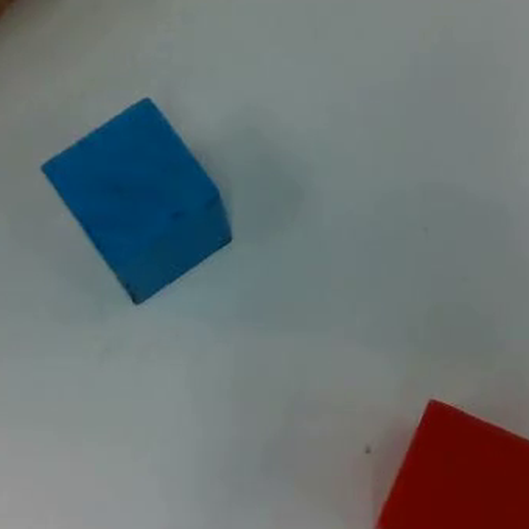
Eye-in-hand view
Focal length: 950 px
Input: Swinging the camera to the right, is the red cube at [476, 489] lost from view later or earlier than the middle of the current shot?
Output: later
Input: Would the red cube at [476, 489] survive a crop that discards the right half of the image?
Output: no
